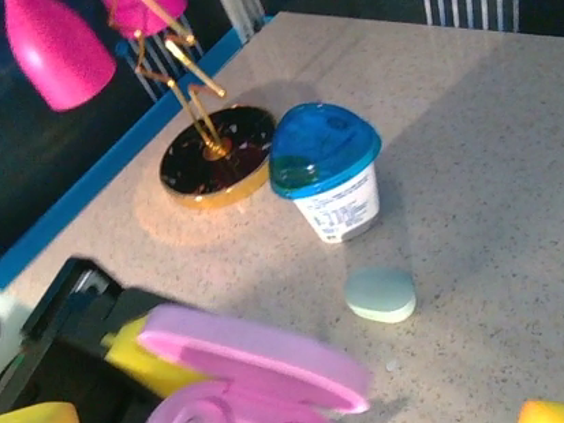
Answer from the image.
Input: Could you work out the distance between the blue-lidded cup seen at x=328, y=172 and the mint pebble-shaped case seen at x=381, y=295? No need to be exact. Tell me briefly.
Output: About 108 millimetres.
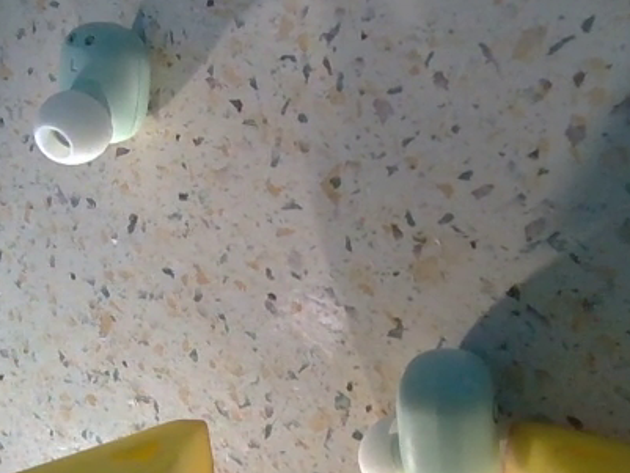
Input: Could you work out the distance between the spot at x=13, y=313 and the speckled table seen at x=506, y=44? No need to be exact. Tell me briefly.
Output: About 129 millimetres.
